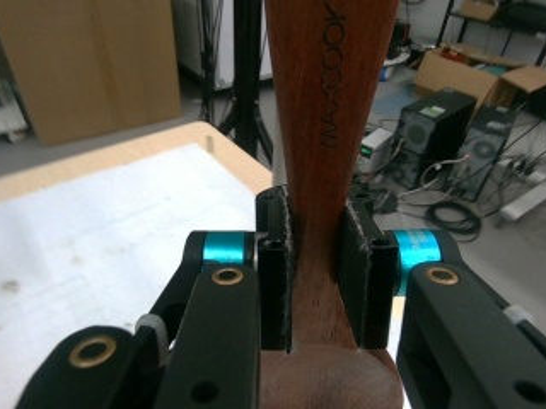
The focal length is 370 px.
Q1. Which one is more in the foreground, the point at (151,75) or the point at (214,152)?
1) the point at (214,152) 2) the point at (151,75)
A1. 1) the point at (214,152)

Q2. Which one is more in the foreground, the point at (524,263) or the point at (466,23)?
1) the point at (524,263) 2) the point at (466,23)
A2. 1) the point at (524,263)

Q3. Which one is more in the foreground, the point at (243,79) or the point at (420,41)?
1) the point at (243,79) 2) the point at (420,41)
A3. 1) the point at (243,79)

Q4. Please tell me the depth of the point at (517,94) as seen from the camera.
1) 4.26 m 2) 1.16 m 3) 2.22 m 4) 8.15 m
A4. 3) 2.22 m

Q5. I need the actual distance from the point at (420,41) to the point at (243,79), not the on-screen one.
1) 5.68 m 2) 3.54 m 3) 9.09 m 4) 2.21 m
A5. 4) 2.21 m

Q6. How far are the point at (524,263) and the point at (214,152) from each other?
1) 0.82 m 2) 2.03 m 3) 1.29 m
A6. 3) 1.29 m

